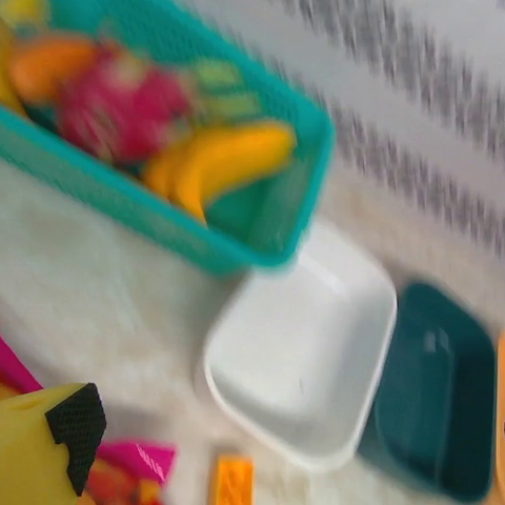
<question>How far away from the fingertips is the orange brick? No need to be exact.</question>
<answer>12 inches</answer>
